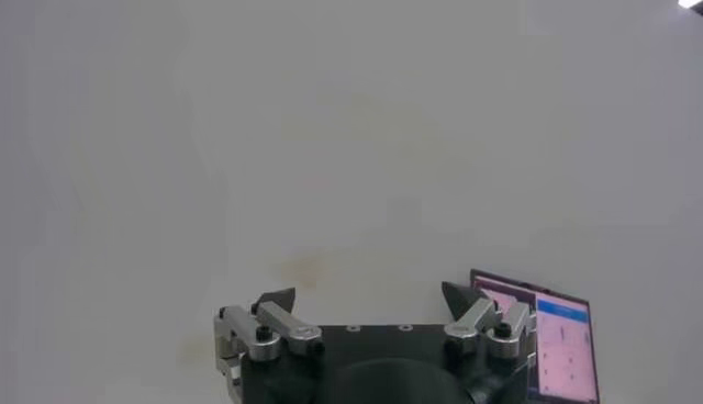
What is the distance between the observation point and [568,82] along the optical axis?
1027 mm

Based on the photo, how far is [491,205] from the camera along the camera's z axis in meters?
0.885

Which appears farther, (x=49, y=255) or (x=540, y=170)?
(x=540, y=170)

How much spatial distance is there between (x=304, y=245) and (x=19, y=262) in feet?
1.508

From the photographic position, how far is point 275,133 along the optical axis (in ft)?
2.406

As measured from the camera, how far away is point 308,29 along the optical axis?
78.5cm

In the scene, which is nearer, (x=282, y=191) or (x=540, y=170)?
(x=282, y=191)

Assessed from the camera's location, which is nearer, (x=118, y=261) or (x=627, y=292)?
(x=118, y=261)

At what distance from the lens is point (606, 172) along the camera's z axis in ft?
3.381

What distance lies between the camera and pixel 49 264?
1.926ft

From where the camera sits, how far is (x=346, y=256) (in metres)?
0.753

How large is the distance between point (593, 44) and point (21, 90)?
4.569ft

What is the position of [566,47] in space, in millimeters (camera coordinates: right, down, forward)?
(608, -457, 1043)

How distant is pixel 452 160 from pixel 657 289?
2.438ft

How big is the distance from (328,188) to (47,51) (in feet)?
1.783

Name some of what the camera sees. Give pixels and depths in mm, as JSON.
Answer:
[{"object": "lit screen", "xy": [549, 349], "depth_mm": 834}]

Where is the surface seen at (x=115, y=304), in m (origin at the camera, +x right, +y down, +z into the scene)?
(-0.404, 0.166, 0.609)

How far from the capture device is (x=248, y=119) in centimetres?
72.0
